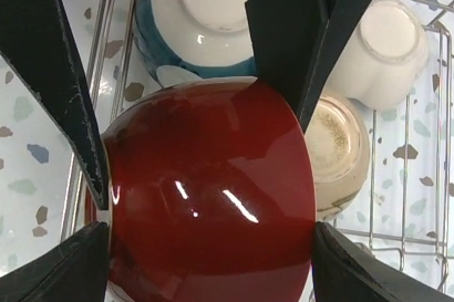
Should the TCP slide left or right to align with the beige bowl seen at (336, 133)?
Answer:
Right
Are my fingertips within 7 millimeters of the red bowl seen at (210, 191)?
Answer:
Nope
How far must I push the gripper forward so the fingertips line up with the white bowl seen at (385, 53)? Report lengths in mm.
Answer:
203 millimeters
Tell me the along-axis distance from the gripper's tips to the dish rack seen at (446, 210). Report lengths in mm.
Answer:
149 millimeters
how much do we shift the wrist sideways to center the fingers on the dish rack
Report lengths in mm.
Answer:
Right by 212 millimeters
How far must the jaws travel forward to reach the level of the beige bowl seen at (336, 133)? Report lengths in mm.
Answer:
124 millimeters
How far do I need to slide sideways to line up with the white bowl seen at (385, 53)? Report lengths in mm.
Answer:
Right by 132 millimeters
